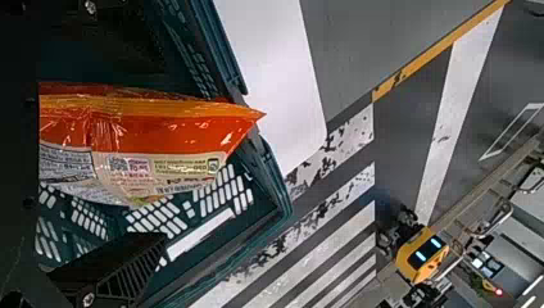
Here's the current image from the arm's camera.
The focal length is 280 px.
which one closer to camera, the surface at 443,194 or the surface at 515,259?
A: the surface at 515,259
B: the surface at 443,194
B
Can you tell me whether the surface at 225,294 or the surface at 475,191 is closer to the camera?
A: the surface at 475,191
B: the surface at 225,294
B
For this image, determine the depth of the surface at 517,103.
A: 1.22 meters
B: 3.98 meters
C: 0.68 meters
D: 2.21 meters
B
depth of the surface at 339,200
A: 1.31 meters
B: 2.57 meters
B
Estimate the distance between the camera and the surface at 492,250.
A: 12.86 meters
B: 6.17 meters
A
